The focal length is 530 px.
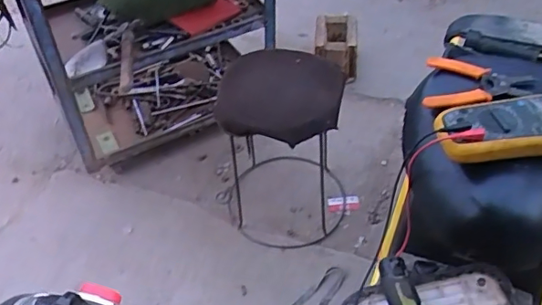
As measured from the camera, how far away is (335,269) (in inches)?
53.98

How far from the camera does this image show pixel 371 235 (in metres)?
1.437

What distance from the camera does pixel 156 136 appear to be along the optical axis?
5.327ft

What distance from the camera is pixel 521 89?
29.41 inches

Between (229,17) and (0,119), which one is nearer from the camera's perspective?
(229,17)

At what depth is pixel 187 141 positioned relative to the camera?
5.493ft

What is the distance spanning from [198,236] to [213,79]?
0.567m

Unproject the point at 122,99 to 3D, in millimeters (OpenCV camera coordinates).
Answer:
(-468, -168, 1683)

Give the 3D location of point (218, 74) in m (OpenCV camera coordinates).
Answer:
(-0.180, -0.268, 1.831)

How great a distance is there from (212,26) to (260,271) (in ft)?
2.246

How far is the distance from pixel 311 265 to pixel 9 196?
913 millimetres

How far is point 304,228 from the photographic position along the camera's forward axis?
1467 millimetres

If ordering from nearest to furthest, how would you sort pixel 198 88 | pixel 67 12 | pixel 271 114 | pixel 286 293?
pixel 271 114 < pixel 286 293 < pixel 67 12 < pixel 198 88

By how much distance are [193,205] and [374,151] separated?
1.881 feet

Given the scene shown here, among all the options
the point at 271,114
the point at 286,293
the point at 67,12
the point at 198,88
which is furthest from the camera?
the point at 198,88

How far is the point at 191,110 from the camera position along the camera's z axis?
1.680 meters

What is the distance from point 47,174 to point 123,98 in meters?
0.325

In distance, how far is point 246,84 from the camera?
127.0 cm

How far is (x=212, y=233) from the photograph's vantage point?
1501 mm

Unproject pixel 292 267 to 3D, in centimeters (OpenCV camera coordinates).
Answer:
(5.6, 29.8, 139.0)

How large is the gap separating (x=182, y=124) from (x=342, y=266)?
0.651 m

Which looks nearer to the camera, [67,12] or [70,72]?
[70,72]
